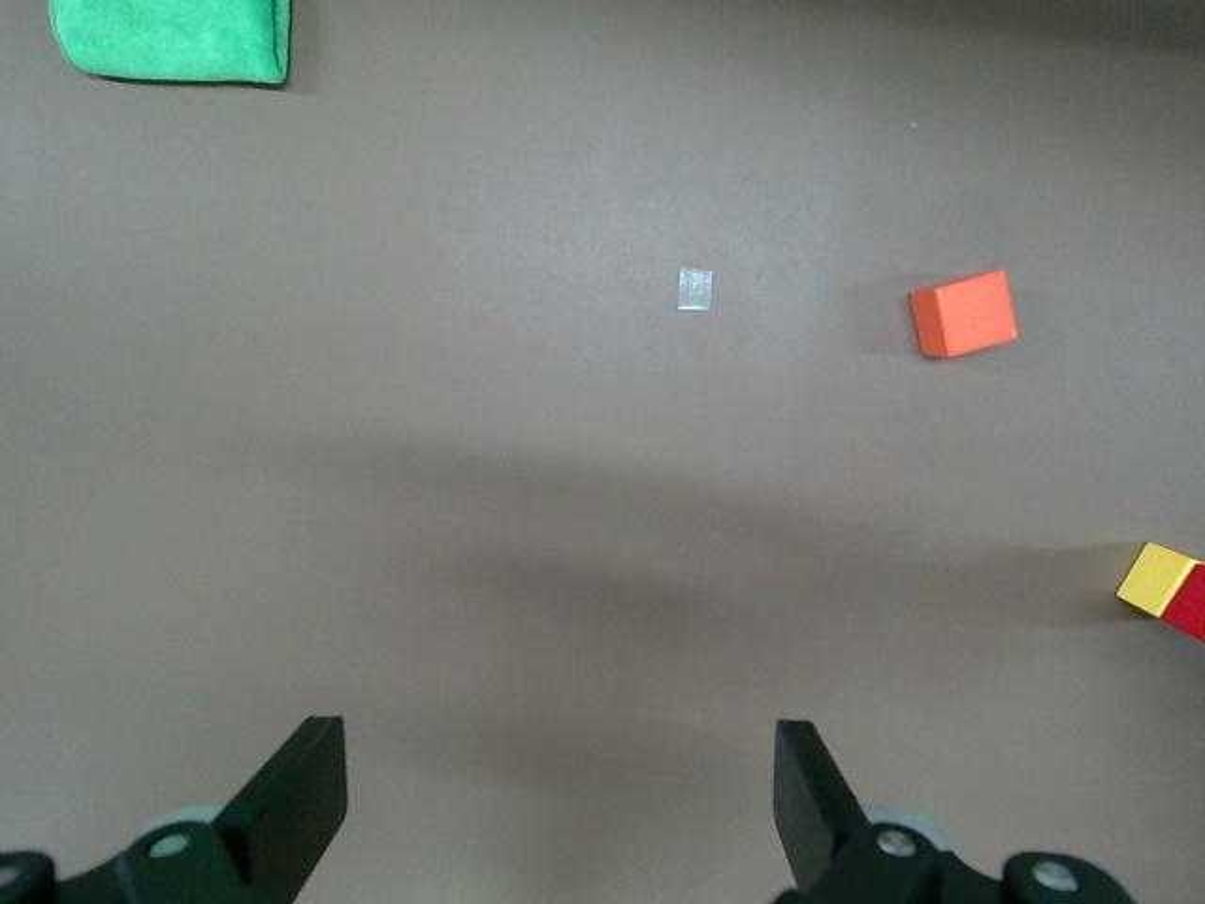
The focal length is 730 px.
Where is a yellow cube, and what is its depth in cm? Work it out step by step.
Pixel: (1160, 569)
Endpoints: (1139, 607), (1172, 552)
Span in pixels = √((1172 - 1139)² + (607 - 552)²) = 64 px
Actual span ≈ 4.8 cm
Distance = focal length × actual span / span in pixels = 730 × 4.8 / 64 = 54.8 cm
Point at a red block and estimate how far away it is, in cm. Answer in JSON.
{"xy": [1177, 616], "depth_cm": 52.1}
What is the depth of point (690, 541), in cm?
57.8
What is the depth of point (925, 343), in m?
0.535
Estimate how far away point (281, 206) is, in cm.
53.9
